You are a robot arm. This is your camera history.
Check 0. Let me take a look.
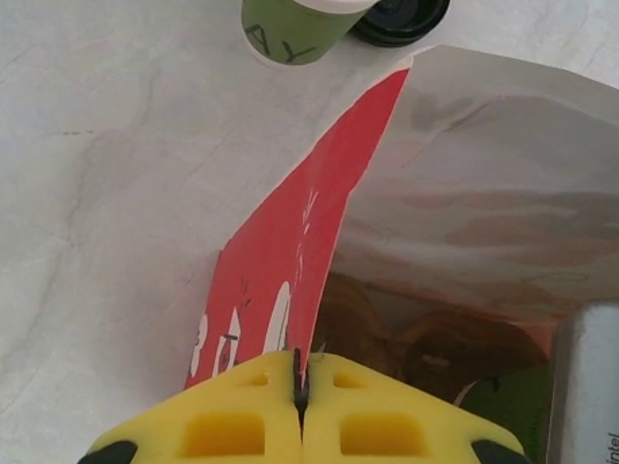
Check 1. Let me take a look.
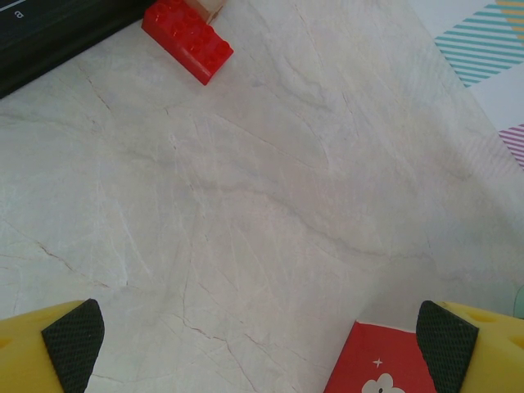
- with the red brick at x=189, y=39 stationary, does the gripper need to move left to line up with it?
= Yep
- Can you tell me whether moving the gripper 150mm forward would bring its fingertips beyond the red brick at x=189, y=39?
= Nope
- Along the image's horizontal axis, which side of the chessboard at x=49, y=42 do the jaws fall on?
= right
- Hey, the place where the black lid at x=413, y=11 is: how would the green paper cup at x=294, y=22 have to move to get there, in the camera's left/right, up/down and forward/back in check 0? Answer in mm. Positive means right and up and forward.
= (87, 36, 90)
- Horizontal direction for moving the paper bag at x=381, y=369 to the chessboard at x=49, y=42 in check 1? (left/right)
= left
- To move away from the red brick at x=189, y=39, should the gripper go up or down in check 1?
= down
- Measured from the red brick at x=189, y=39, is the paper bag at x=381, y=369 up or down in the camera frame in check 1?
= down
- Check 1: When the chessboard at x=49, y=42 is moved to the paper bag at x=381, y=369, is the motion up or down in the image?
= down
